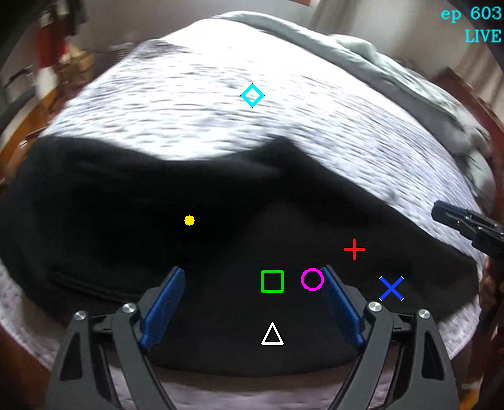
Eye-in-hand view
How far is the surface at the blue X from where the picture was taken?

17.6 cm

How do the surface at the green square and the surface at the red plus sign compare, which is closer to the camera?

the surface at the green square

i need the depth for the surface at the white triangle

13.5 cm

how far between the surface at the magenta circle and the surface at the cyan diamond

30.7 cm

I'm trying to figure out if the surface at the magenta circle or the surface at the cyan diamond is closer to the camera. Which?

the surface at the magenta circle

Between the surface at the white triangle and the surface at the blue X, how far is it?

15.6 cm

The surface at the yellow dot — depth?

16.0 cm

